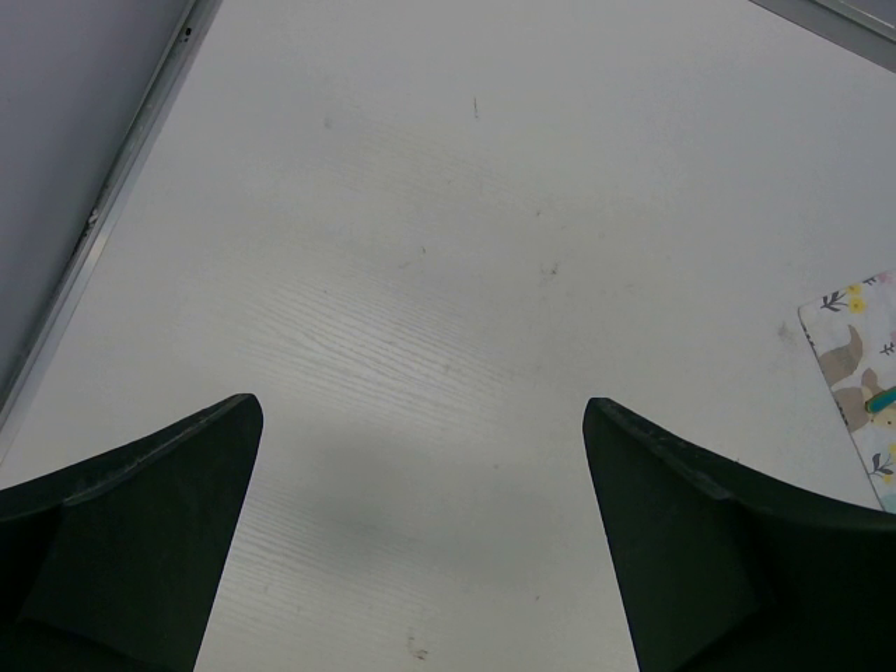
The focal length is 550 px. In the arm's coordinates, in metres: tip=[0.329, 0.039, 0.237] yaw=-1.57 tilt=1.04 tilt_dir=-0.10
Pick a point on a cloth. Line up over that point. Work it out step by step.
Cloth: at (854, 350)
Where the gripper would land: (374, 419)
Gap right in the image ≈ 0.374 m
Gap up in the image ≈ 0.057 m
Image right, in the arm's axes = (cos(yaw), sin(yaw)) = (cos(-1.57), sin(-1.57)) = (0.001, -1.000)
Image up, in the arm's axes = (-sin(yaw), cos(yaw)) = (1.000, 0.001)
Move = gap right × image right + gap up × image up = 0.374 × (0.001, -1.000) + 0.057 × (1.000, 0.001) = (0.057, -0.374) m
New position = tip + move = (0.329, 0.039) + (0.057, -0.374) = (0.386, -0.335) m
Length of the move = √(0.057² + (-0.374)²) = 0.378 m
Lined up before moving (within 0.02 m)? 0.378 ≥ 0.02, so no
